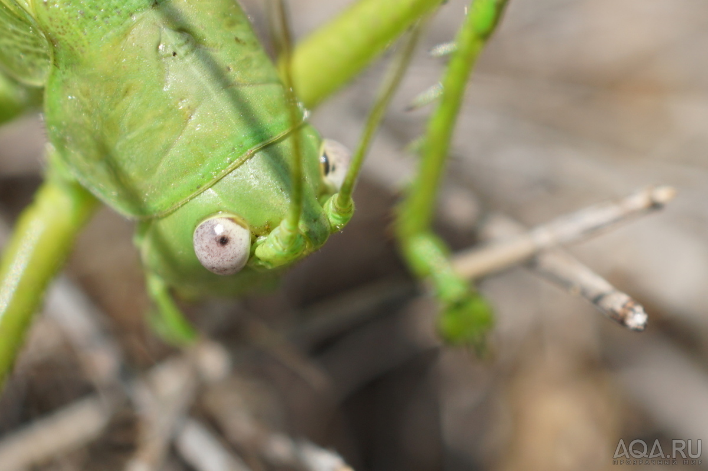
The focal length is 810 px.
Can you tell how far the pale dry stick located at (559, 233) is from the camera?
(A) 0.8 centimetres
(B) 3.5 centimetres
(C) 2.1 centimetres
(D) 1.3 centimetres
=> (B)
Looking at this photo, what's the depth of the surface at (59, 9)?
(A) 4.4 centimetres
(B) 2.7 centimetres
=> (B)
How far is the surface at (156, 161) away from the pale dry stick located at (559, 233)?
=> 1.7 centimetres.
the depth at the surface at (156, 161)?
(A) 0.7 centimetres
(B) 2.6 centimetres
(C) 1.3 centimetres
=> (B)
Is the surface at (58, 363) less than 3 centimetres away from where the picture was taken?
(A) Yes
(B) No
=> (B)
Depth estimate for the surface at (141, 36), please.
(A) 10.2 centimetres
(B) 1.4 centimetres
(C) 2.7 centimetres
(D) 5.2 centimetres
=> (C)
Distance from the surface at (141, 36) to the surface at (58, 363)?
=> 2.1 centimetres.
